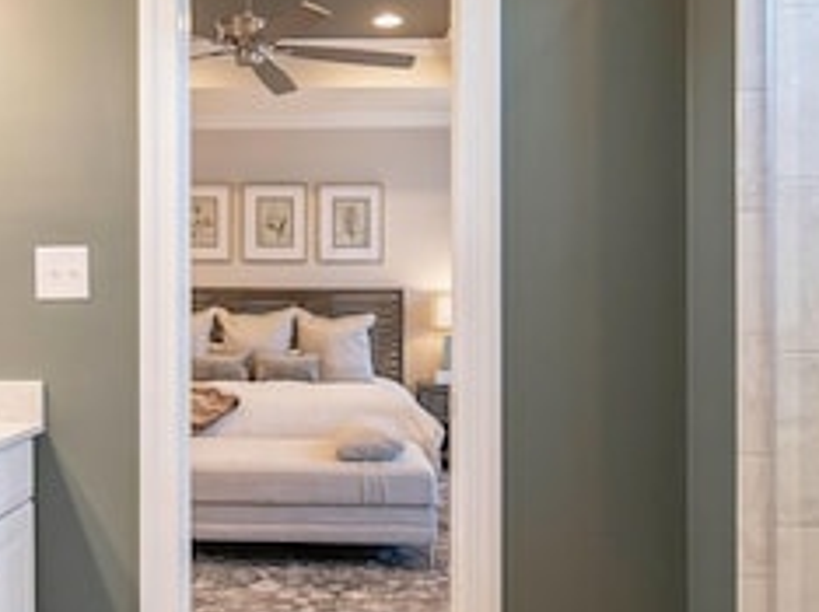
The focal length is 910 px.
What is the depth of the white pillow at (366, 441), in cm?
382.3
